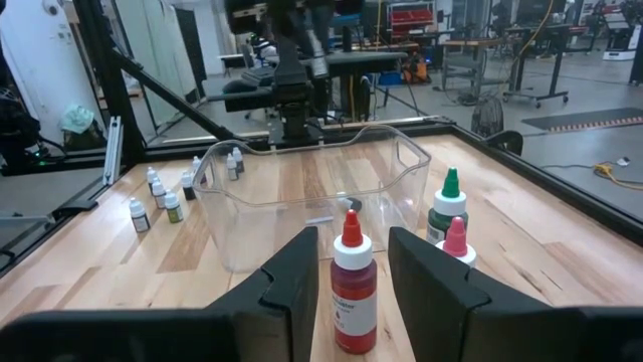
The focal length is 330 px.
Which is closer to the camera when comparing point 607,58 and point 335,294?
point 335,294

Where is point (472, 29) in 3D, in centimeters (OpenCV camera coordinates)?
(146.2, -148.2, 314.0)

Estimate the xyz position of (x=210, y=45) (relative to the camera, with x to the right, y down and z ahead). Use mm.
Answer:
(-1288, -1572, 3732)

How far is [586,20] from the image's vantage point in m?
2.844

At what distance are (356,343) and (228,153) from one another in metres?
0.267

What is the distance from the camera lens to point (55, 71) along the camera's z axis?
9.414 ft

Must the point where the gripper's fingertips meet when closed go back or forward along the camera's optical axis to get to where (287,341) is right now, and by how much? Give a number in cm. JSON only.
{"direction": "back", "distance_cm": 4.9}

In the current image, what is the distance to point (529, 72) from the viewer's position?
3.100m

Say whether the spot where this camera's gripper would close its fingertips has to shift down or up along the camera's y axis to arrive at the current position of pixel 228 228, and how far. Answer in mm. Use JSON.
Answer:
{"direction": "down", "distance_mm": 29}

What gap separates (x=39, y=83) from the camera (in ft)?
8.884

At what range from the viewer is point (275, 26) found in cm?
41.1

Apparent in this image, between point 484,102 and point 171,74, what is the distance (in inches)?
140.58

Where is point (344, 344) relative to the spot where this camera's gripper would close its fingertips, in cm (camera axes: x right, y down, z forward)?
(0.7, 11.3, 15.4)

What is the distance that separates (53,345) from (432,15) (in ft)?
12.302

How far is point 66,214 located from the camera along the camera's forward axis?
512 mm

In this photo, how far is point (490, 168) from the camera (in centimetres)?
56.8

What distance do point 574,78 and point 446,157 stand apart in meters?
3.303

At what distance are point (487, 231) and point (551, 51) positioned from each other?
11.395ft

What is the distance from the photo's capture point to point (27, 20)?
2632mm

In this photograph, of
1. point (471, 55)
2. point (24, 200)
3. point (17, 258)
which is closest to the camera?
point (17, 258)

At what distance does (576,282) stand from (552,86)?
3319mm

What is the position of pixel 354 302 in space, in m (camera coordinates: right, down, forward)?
(0.023, 0.086, 0.234)

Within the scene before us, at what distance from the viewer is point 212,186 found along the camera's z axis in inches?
14.50

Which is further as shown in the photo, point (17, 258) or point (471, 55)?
point (471, 55)

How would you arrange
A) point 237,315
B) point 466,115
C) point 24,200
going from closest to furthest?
1. point 237,315
2. point 24,200
3. point 466,115

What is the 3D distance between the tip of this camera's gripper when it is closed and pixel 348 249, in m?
0.120
